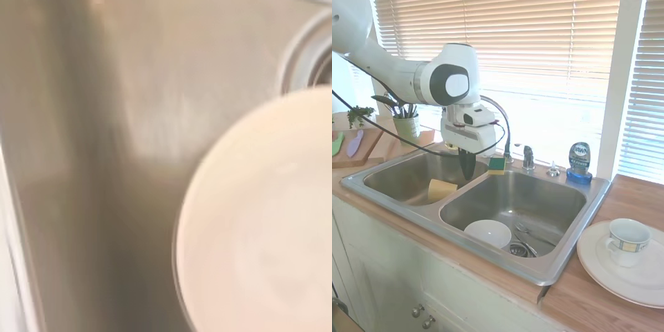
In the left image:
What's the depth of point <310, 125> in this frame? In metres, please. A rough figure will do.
The depth is 0.35 m.
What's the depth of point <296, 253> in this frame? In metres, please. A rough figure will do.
The depth is 0.37 m.
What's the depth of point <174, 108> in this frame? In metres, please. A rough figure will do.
The depth is 0.44 m.
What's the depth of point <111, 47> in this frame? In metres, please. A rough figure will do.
The depth is 0.44 m.
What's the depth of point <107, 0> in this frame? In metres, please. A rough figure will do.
The depth is 0.44 m.
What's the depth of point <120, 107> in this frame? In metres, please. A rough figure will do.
The depth is 0.44 m.
